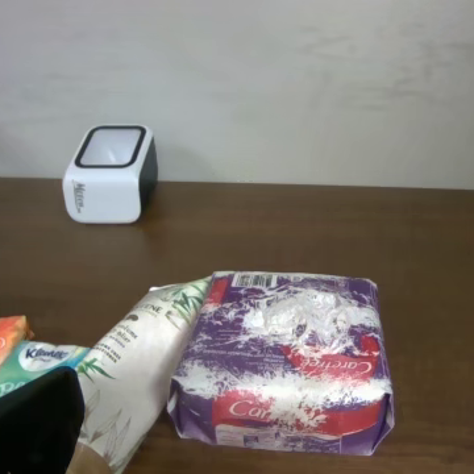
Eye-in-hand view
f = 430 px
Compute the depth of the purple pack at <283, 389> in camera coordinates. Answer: It's 9.4 in away.
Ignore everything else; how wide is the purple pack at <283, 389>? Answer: About 4.8 in across.
